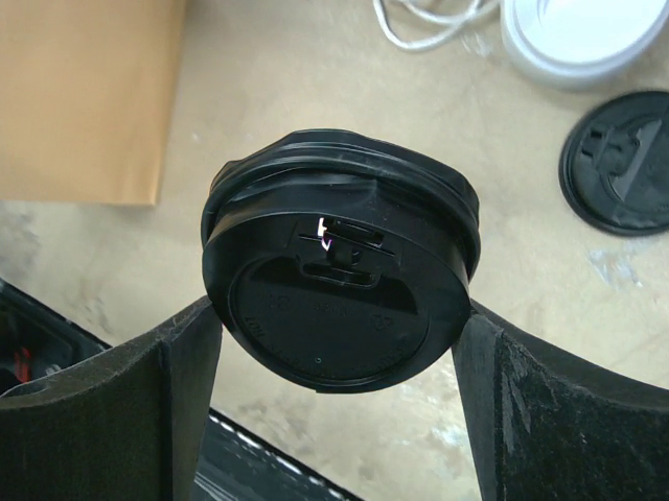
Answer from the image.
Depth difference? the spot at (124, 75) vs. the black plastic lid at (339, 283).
Around 235 millimeters.
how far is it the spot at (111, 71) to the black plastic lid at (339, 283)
Around 312 millimeters.
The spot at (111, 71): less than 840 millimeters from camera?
Yep.
